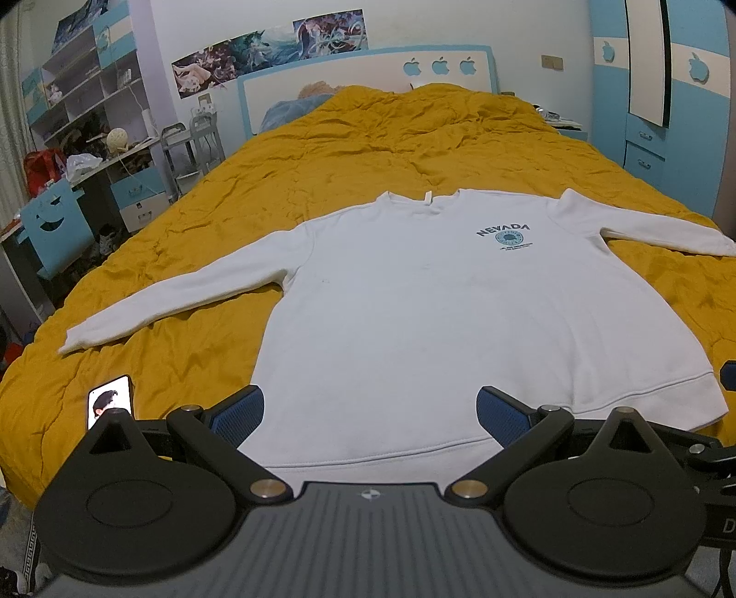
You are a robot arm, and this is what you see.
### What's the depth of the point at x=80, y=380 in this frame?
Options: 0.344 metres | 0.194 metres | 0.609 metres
0.344 metres

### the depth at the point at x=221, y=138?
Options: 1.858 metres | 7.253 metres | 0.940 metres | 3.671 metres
1.858 metres

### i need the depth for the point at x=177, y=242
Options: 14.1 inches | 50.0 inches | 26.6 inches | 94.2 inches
26.6 inches

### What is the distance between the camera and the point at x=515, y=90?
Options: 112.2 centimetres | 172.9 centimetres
172.9 centimetres

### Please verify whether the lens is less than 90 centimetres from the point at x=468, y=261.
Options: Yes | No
Yes

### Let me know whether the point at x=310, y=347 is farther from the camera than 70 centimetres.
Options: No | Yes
No

